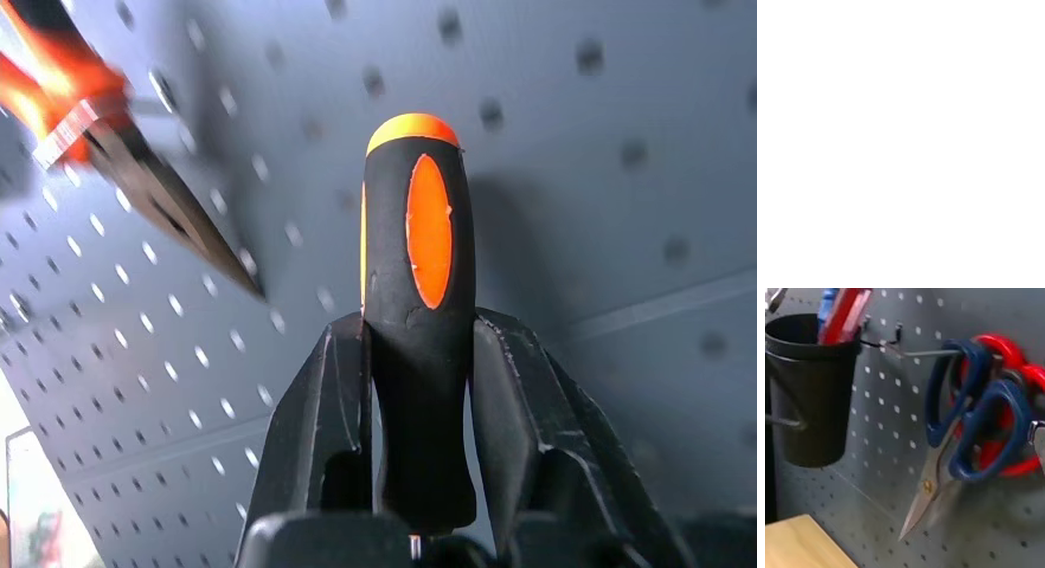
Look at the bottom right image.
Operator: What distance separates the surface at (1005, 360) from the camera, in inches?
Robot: About 12.4 in
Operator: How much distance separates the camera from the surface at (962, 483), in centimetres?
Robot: About 37.4 cm
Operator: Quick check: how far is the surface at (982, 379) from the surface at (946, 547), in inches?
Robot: About 5.8 in
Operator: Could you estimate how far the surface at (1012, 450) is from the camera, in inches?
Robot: About 12.4 in
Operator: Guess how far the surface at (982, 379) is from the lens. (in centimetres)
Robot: About 33.1 cm
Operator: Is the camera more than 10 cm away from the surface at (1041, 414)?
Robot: Yes
